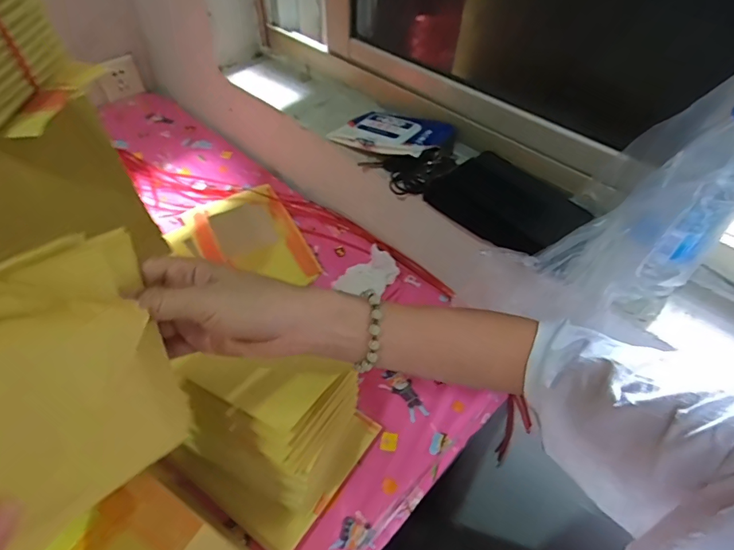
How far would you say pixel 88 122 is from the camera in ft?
1.313

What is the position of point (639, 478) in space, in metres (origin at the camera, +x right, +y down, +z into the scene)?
(0.184, 0.138, 0.309)

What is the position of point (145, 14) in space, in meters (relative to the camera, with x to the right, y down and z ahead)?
(-0.450, -0.529, 0.926)

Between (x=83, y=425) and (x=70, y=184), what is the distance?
0.840 feet

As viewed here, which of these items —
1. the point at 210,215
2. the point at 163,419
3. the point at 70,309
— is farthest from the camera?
the point at 210,215

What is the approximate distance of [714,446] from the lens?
0.253 m

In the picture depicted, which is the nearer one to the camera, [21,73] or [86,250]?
[86,250]

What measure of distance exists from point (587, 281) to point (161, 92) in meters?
1.003

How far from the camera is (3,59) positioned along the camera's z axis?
361 millimetres

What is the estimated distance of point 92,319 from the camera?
23.2cm

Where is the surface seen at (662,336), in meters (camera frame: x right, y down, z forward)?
(0.305, 0.064, 0.471)

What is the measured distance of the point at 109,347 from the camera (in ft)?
0.797

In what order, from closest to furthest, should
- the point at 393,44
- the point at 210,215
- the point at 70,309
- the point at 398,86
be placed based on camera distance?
1. the point at 70,309
2. the point at 398,86
3. the point at 210,215
4. the point at 393,44

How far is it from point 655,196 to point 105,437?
475 millimetres

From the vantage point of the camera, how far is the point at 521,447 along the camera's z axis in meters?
0.763

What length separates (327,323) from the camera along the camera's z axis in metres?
0.317

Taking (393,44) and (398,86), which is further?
(393,44)

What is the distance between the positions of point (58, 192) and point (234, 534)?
1.207 ft

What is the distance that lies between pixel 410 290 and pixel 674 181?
0.350 metres

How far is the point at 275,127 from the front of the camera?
809 mm

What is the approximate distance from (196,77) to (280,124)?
278 mm

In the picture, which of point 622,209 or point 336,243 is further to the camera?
point 336,243

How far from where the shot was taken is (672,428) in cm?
27.0
